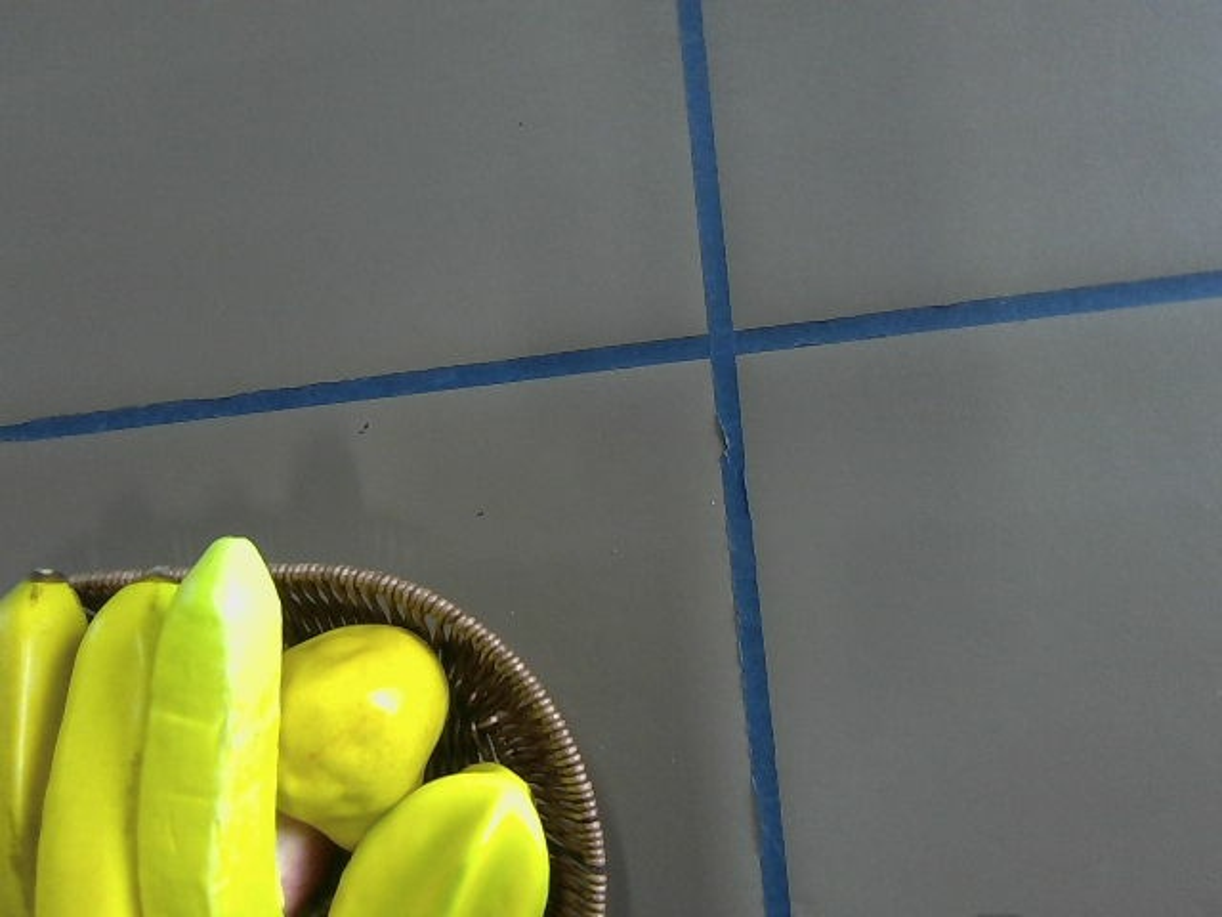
grip width for the lemon near (363, 686) = 54 mm
the lemon near (363, 686) observed depth = 307 mm
the brown wicker basket range from camera = 354 mm
the lemon near (363, 686) to the brown wicker basket near (506, 721) dist = 70 mm
